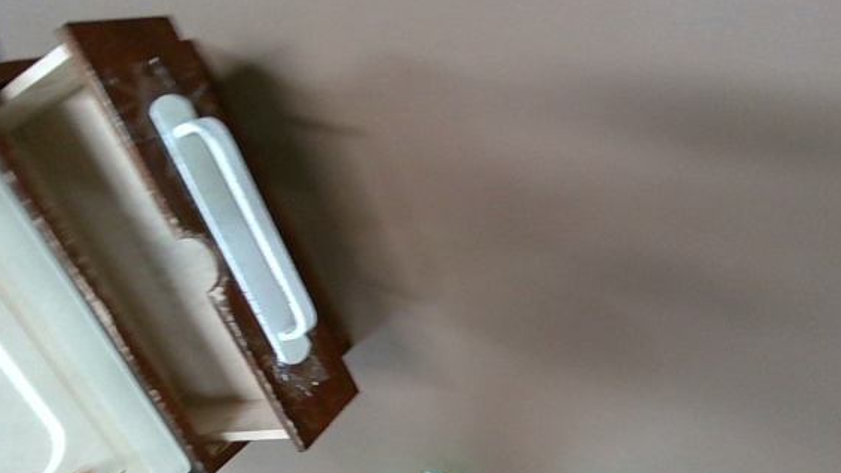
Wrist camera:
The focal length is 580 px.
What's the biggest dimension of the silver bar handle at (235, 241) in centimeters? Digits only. 21.9
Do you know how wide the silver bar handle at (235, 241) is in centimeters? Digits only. 4.1
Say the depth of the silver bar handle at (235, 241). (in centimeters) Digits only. 41.8
